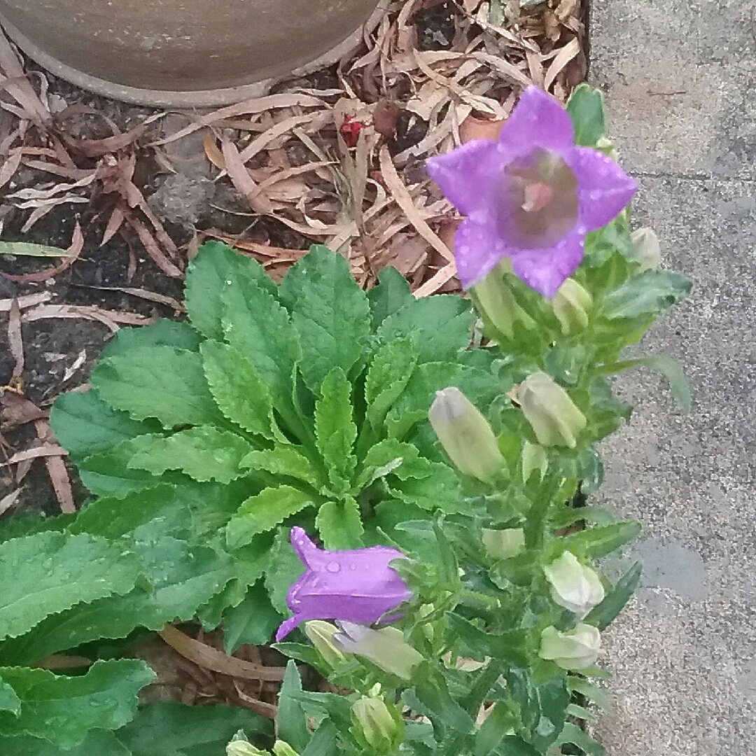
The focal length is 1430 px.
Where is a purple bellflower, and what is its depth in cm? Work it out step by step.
Pixel: (529, 195)
Endpoints: (461, 281), (573, 133)
Apparent size = √((573 - 461)² + (281 - 133)²) = 186 px
Real size ≈ 4.9 cm
Distance from the camera = focal length · real size / apparent size = 1430 · 4.9 / 186 = 37.7 cm
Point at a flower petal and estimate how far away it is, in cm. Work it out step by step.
Pixel: (598, 186)
Endpoints: (584, 147), (611, 219)
Apparent size = √((611 - 584)² + (219 - 147)²) = 77 px
Real size ≈ 2.0 cm
Distance from the camera = focal length · real size / apparent size = 1430 · 2.0 / 77 = 37.1 cm
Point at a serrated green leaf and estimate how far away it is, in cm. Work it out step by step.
Pixel: (326, 313)
Endpoints: (317, 245), (318, 391)
Apparent size = √((318 - 317)² + (391 - 245)²) = 146 px
Real size ≈ 7.2 cm
Distance from the camera = focal length · real size / apparent size = 1430 · 7.2 / 146 = 70.5 cm
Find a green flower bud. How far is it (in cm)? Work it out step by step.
Pixel: (465, 435)
Endpoints: (438, 391), (493, 480)
Apparent size = √((493 - 438)² + (480 - 391)²) = 105 px
Real size ≈ 3.0 cm
Distance from the camera = focal length · real size / apparent size = 1430 · 3.0 / 105 = 40.9 cm
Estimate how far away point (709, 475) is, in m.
0.763
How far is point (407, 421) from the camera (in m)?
0.679
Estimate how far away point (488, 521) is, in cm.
42.8
